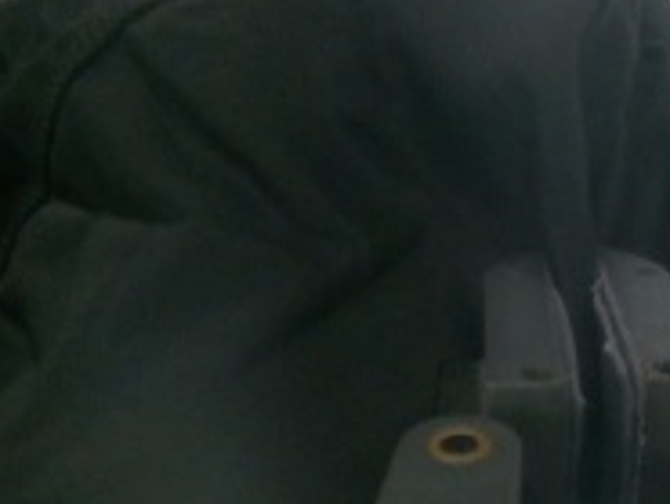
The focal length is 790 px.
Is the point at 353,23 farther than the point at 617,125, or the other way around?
the point at 353,23

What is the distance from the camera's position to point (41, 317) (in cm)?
16.9

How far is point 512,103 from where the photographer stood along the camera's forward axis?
129mm

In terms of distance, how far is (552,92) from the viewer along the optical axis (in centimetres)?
12.7

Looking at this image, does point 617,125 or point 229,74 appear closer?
point 617,125

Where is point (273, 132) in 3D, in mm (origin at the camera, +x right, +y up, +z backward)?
(-11, 23, -159)

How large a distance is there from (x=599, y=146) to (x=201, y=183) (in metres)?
0.080

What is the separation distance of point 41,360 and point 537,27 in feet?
0.366

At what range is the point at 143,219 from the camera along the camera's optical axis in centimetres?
16.9

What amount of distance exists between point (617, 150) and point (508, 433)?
0.068m

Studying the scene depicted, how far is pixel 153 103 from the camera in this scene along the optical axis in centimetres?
17.4

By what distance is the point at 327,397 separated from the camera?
0.139 m

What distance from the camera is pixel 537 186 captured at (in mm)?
124

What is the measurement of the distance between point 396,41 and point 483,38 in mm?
19

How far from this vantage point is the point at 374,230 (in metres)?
0.148

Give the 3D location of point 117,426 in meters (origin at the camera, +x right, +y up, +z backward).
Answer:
(-0.037, -0.031, -0.148)

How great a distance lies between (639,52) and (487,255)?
0.147 ft

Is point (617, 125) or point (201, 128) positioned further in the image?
point (201, 128)

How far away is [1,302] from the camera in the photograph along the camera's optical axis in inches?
7.05

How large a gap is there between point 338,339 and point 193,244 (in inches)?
1.39

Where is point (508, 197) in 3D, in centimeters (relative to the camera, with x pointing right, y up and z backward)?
(2.9, 0.9, -13.1)
